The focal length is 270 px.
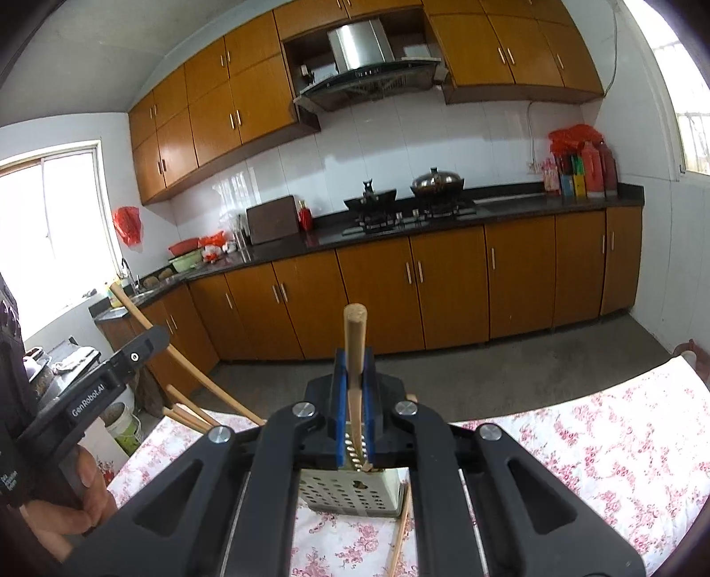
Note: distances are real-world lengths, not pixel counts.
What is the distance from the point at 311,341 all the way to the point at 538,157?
194.6cm

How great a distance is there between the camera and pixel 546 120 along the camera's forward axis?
4.090 ft

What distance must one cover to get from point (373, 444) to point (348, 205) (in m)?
1.49

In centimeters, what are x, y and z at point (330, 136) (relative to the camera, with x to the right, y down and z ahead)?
(-15.6, -103.8, 163.3)

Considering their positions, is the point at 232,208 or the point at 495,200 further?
the point at 232,208

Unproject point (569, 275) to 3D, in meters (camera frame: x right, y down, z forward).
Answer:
(1.158, -0.074, 1.127)

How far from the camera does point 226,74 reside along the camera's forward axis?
1.22 meters

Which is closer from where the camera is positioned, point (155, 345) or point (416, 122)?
point (155, 345)

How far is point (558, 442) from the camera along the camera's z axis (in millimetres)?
264

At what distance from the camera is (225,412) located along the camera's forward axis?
1.36 metres

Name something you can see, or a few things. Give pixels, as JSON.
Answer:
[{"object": "floral tablecloth", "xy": [599, 453]}, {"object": "bucket", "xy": [124, 426]}]

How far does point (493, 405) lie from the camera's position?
3.380ft

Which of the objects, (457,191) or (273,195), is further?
(273,195)

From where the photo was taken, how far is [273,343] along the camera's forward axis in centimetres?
167.6

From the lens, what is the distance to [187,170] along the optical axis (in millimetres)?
1538

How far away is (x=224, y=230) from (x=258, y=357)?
103.5 cm

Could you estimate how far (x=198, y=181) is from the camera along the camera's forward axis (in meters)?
1.89

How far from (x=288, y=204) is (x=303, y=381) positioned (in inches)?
47.14
